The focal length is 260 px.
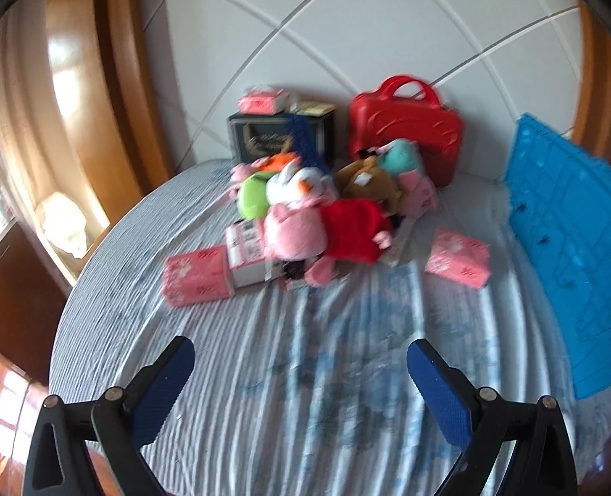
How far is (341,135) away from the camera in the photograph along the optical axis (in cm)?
70.7

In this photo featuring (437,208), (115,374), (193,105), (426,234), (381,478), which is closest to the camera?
(381,478)

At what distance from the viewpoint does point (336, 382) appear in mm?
297

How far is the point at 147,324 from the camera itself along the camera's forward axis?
1.198 ft

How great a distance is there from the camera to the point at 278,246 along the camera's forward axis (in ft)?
1.109

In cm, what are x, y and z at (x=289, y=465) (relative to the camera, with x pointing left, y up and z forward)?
(1.6, -25.0, 21.8)

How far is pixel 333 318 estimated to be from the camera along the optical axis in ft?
1.190

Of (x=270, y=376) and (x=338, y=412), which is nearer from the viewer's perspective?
(x=338, y=412)

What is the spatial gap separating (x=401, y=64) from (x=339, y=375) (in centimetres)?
70.3

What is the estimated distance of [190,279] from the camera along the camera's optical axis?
358 mm

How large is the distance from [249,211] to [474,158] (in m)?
0.631

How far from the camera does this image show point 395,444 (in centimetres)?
22.8

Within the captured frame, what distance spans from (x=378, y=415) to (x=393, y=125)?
0.536 meters

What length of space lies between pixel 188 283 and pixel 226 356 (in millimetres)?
123

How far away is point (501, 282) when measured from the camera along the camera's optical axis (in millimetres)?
373

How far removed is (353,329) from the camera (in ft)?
1.146

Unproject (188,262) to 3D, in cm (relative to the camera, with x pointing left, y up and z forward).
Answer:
(18.3, -2.1, 37.6)

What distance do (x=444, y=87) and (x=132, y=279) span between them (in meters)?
0.876

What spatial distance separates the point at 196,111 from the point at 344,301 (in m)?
0.753

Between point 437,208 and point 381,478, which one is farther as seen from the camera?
point 437,208

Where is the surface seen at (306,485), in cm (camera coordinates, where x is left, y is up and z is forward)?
(-0.3, -26.6, 19.9)

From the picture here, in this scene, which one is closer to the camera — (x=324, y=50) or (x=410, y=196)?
(x=410, y=196)

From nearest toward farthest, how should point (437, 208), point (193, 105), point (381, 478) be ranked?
point (381, 478), point (437, 208), point (193, 105)
